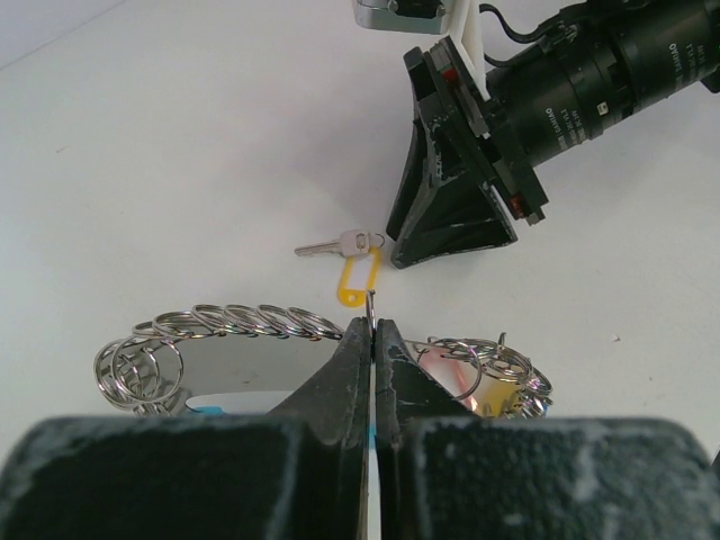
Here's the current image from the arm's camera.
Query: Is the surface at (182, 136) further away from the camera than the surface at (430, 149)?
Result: Yep.
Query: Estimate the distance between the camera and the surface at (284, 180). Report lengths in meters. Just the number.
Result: 0.384
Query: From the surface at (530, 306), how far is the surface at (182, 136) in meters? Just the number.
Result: 0.321
